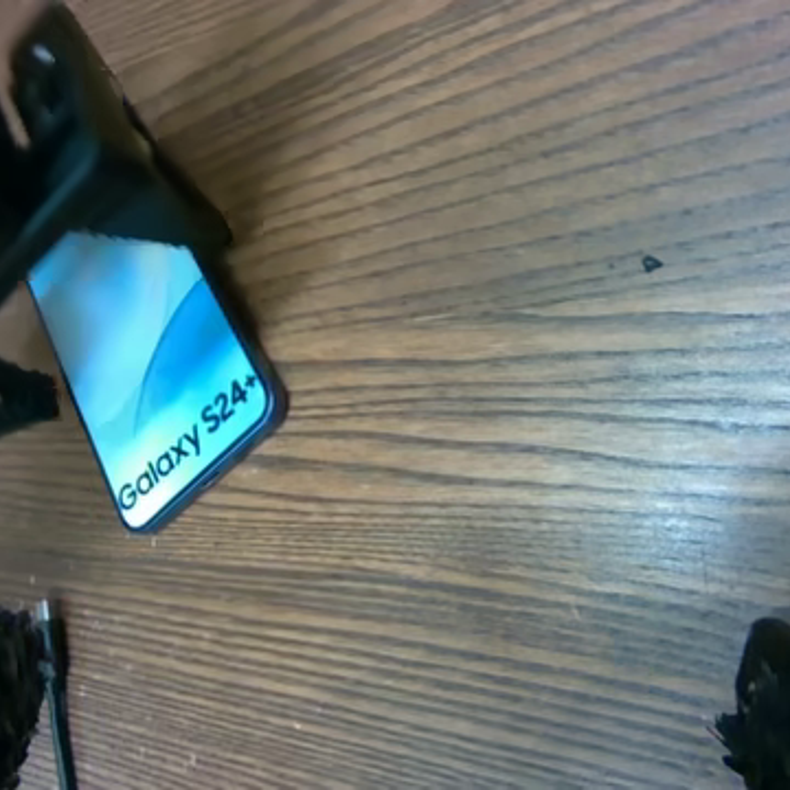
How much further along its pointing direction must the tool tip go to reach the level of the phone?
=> roughly 0.146 m
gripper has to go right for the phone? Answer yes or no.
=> no
